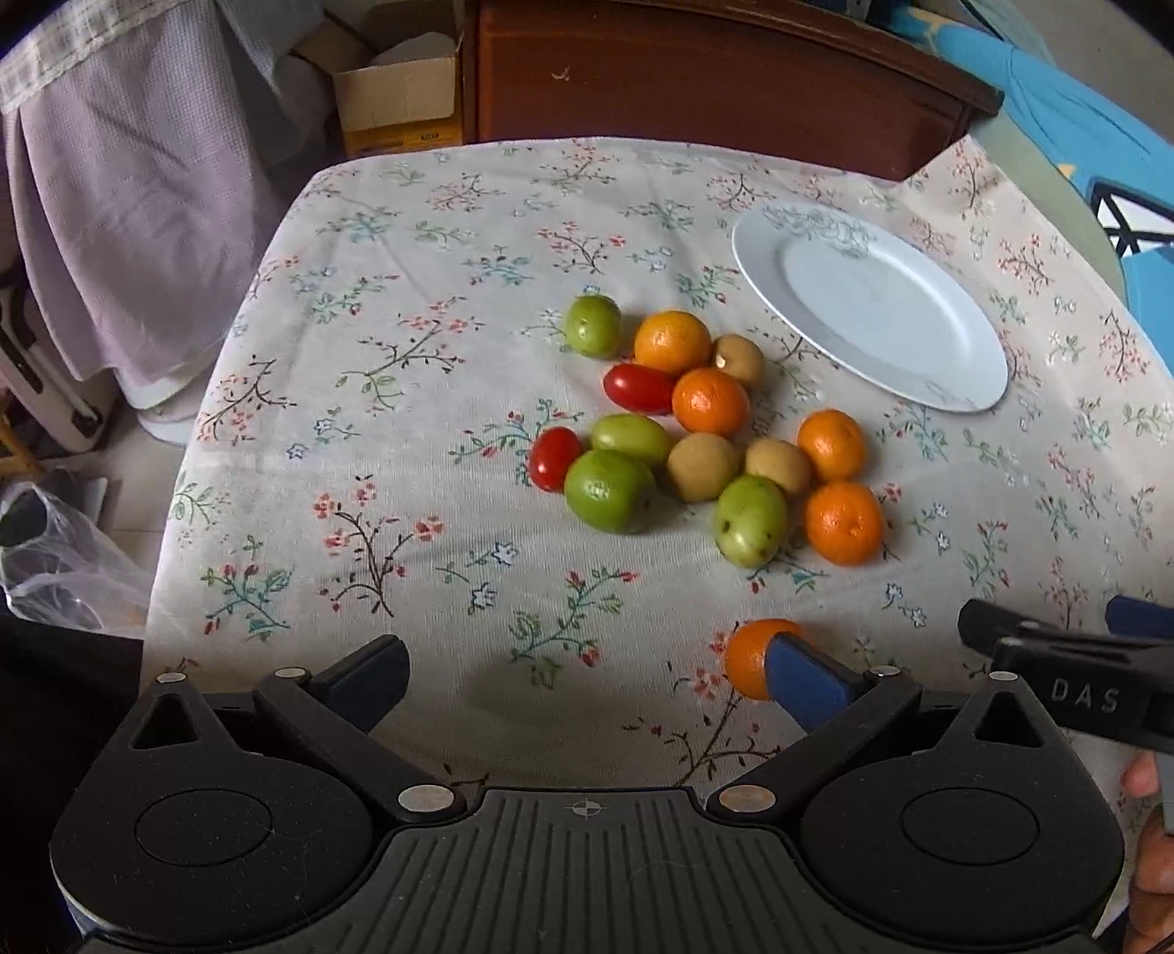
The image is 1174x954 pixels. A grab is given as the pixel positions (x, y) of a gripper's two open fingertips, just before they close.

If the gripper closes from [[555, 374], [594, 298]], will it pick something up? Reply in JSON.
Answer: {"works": true}

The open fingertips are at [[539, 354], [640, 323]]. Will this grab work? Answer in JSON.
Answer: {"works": true}

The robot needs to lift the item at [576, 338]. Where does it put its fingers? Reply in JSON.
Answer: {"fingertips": [[533, 372], [643, 309]]}

